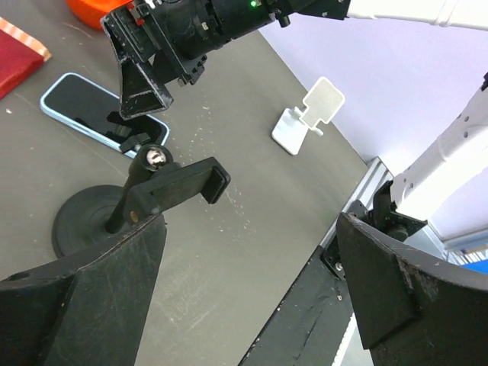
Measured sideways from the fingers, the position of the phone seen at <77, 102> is 221 millimetres to the left.
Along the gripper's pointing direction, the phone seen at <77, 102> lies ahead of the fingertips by 238 millimetres.
